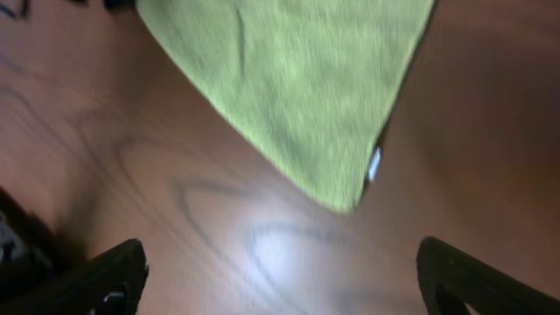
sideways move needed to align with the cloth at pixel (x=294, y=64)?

right 1.4 cm

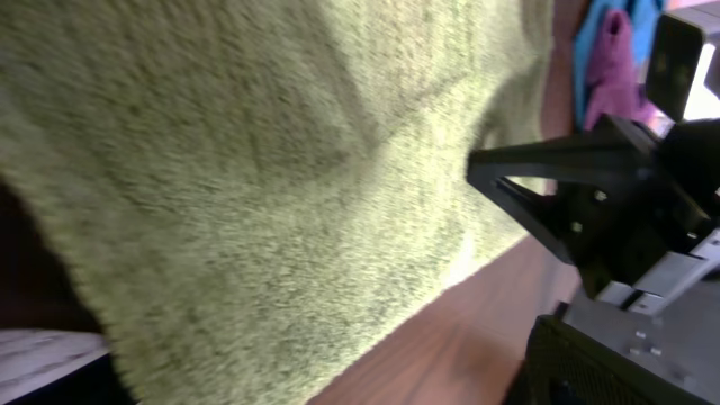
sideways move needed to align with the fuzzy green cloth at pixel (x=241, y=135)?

left 3.0 cm

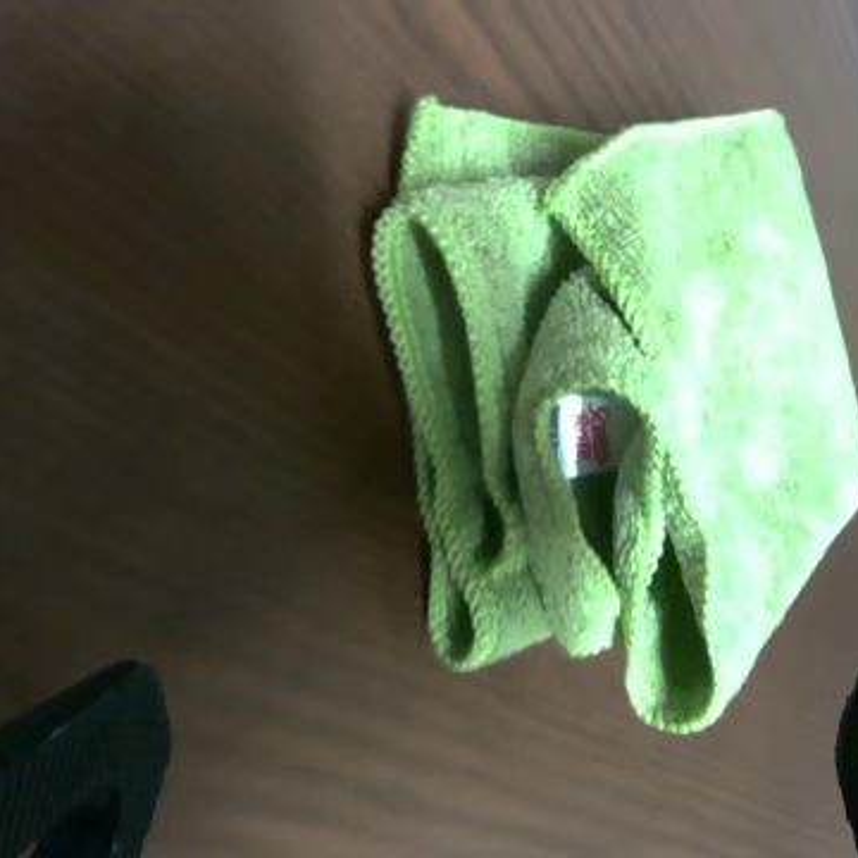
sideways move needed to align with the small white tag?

right 2.0 cm

